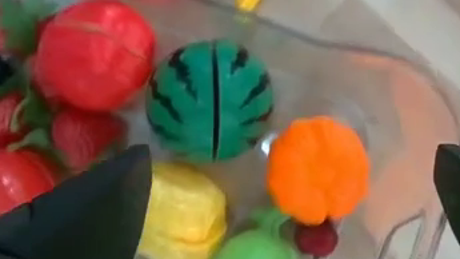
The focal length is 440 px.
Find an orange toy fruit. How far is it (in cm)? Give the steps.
Position in the image: (318, 166)
Opposite edges: (318, 116), (318, 223)
Span in the image = 223 − 116 = 107 px
Physical span ≈ 5.1 cm
Distance from the camera = focal length × physical span / span in the image = 440 × 5.1 / 107 = 21.0 cm
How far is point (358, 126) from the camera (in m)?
0.24
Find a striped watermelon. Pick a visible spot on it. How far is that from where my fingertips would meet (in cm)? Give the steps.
Where the fingertips would meet: pixel (307, 163), depth ≈ 10.9 cm
Striped watermelon: pixel (208, 96), depth ≈ 19.0 cm
Forward = object depth − fingertip depth = 19.0 − 10.9 = 8.1 cm
Right of the fingertips ≈ -3.5 cm
Down from the fingertips ≈ -1.5 cm
Straight-line distance = √(forward² + right² + down²) = √(8.1² + (-3.5)² + (-1.5)²) = 9.0 cm
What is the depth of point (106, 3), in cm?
21.0
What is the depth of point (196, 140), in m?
0.19
